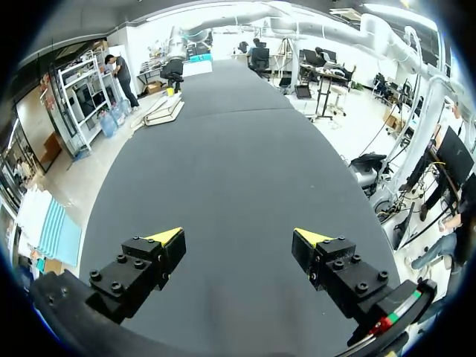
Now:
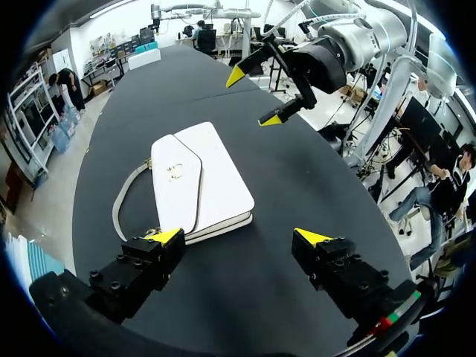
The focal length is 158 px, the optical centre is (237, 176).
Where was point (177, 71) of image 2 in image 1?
[224, 84]
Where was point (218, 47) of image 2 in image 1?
[271, 66]
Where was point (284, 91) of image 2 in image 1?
[331, 117]
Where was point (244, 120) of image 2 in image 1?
[269, 134]
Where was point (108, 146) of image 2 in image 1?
[150, 137]
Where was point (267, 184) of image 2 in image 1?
[271, 190]
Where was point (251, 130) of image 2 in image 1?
[272, 143]
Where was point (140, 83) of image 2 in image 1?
[189, 90]
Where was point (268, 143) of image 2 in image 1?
[285, 156]
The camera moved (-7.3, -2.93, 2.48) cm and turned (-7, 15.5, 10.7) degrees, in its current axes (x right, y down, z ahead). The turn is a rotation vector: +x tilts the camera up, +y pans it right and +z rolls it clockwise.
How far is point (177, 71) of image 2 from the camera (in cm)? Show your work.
Match in image 1: (224, 84)
Lens distortion: too large to triangulate
Estimated depth ≈ 70.1 cm
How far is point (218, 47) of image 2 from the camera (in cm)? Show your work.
Match in image 1: (271, 66)
Lens distortion: too large to triangulate
Estimated depth ≈ 367.9 cm
